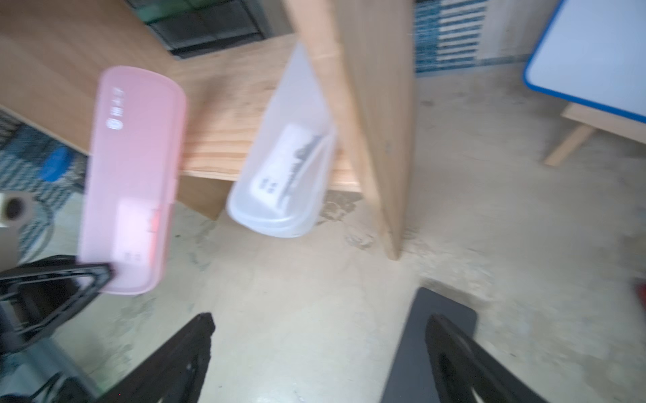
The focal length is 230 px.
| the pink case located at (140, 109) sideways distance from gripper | 0.19 metres left |
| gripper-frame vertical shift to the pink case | 0.06 metres up |
